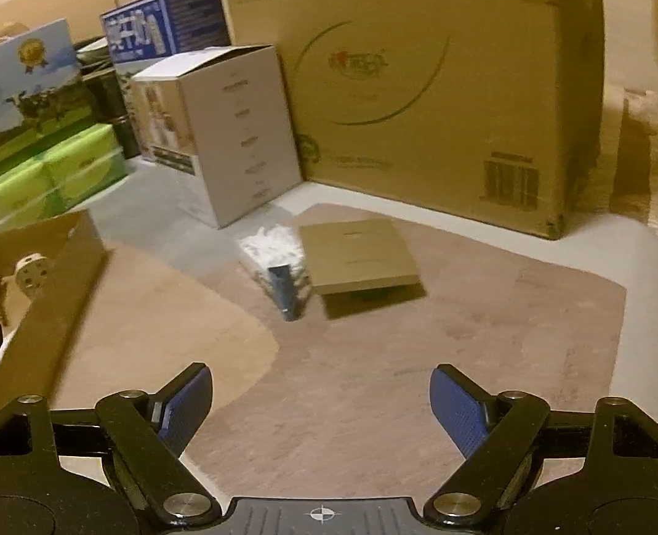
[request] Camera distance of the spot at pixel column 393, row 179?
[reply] 48.7 centimeters
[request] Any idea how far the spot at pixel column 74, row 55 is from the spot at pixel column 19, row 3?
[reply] 122.5 centimeters
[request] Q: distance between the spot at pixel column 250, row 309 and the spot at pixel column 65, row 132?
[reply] 51.7 centimeters
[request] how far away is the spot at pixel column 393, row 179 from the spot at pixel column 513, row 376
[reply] 26.4 centimeters
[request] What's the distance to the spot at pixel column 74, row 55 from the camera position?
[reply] 61.9 centimeters
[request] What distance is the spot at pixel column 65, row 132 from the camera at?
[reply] 65.2 centimeters
